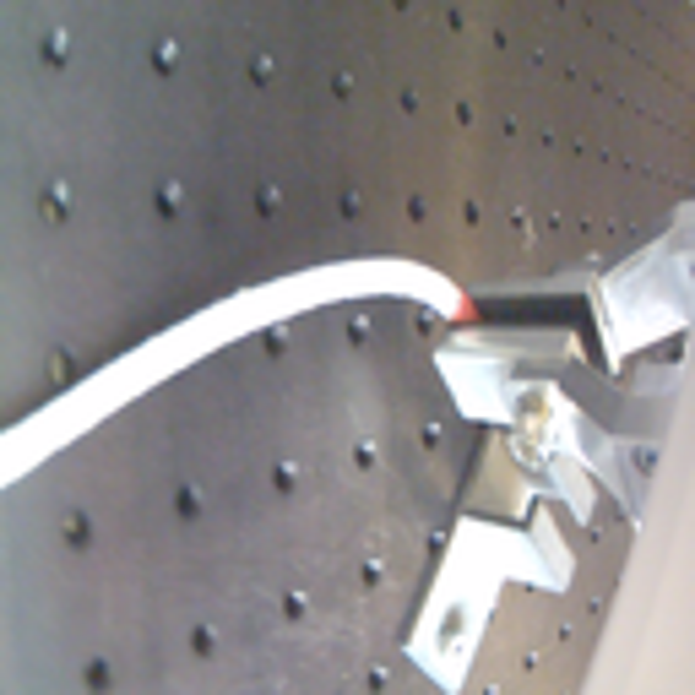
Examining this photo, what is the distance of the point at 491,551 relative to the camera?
0.166 m

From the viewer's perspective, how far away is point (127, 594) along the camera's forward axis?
0.108 meters

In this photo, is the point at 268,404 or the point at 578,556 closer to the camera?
the point at 268,404

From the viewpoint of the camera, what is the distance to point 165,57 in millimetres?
117

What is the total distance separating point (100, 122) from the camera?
0.107m

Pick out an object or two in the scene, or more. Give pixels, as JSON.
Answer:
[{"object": "cable", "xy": [230, 317]}]

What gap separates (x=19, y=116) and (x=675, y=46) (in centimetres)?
35.9

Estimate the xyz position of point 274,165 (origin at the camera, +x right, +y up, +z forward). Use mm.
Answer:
(-16, 32, 132)

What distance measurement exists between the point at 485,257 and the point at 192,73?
0.331ft

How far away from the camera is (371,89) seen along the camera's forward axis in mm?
151

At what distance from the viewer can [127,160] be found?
11.1 centimetres

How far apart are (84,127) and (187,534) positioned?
68mm

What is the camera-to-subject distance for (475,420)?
172mm

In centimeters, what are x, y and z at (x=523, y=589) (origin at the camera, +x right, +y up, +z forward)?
(6.4, -6.4, 18.7)

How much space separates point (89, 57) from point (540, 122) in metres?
0.159

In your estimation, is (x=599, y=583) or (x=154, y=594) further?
(x=599, y=583)

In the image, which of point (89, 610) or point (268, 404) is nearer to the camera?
point (89, 610)

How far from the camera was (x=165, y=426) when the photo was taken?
11.5 centimetres
